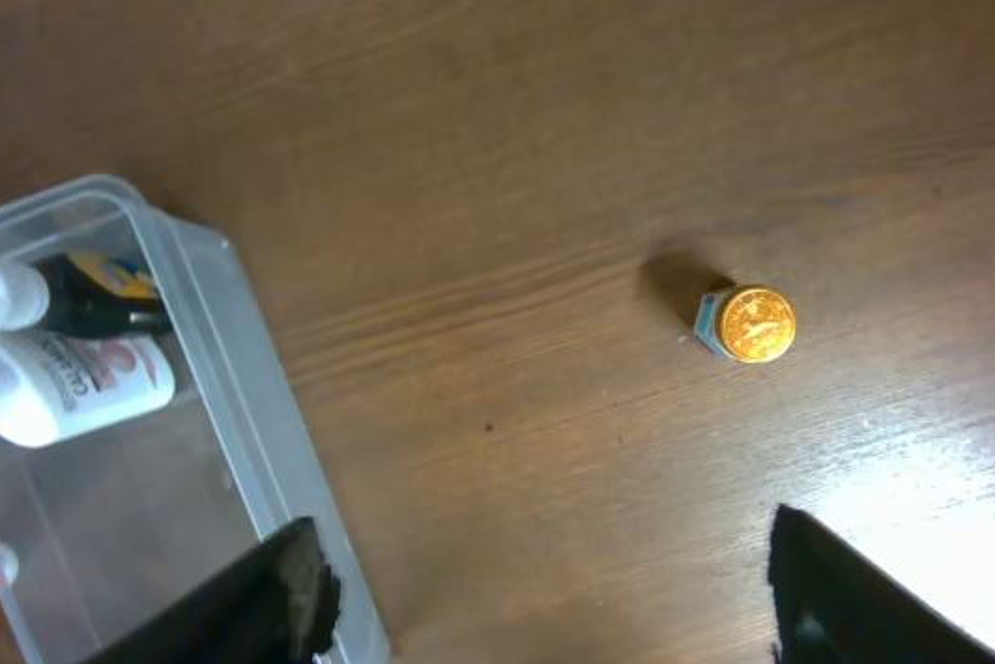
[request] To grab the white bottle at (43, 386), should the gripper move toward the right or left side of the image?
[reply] left
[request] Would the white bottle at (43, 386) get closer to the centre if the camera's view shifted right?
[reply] no
